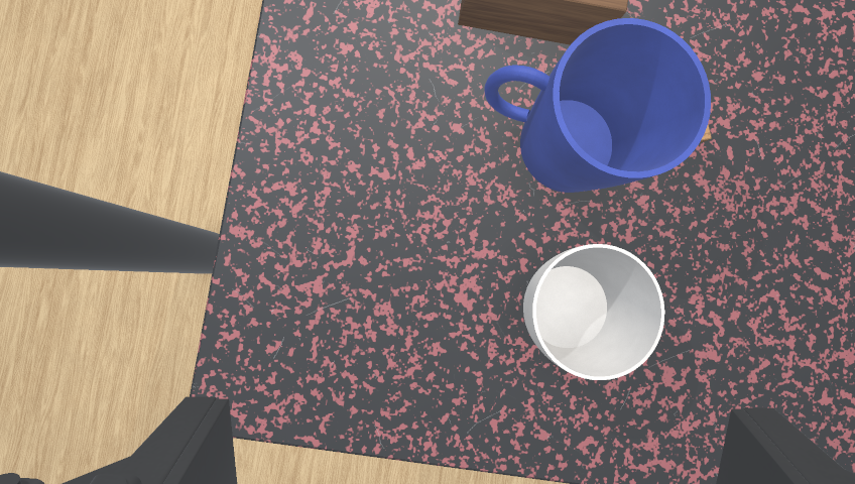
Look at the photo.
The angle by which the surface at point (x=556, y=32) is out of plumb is 0°.
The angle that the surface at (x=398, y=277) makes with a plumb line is 90°.
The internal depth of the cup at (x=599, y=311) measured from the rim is 3 inches.
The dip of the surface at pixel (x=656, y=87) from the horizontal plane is 86°.
